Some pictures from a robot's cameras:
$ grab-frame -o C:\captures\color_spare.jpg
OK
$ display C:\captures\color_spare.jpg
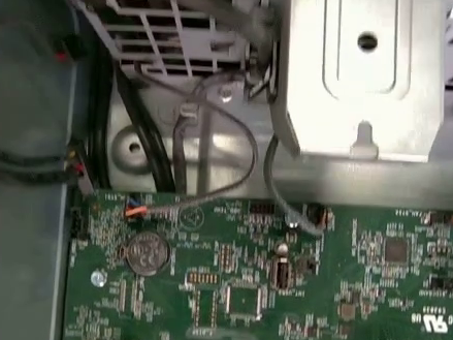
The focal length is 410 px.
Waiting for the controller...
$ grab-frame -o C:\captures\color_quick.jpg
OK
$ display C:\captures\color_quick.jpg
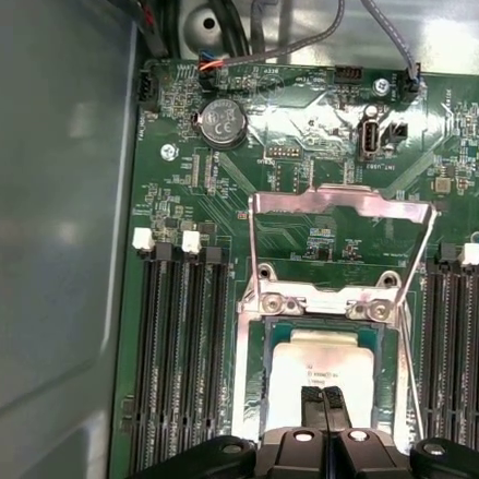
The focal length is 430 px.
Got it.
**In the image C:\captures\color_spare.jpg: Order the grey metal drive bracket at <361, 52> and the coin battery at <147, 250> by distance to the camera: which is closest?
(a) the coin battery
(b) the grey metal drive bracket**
b

